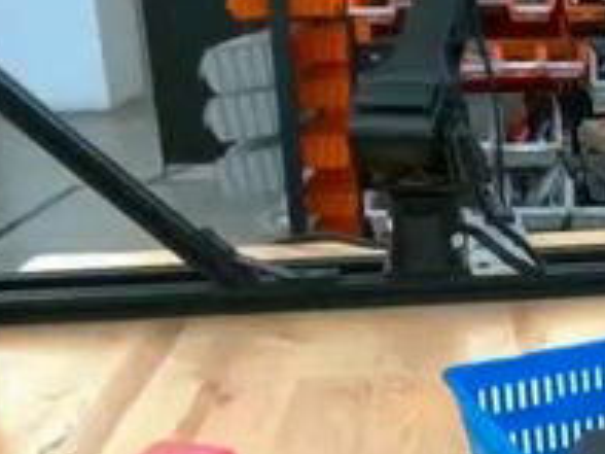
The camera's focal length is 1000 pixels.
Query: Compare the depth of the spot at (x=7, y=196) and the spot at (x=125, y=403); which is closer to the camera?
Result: The spot at (x=125, y=403) is closest.
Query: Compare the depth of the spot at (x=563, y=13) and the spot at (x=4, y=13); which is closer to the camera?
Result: The spot at (x=563, y=13) is closest.
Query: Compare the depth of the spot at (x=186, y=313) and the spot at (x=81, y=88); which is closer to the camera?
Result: The spot at (x=186, y=313) is closest.
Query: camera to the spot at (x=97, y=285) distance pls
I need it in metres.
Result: Roughly 0.80 m from the viewpoint.
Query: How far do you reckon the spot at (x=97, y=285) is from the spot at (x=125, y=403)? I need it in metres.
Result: Around 0.20 m.
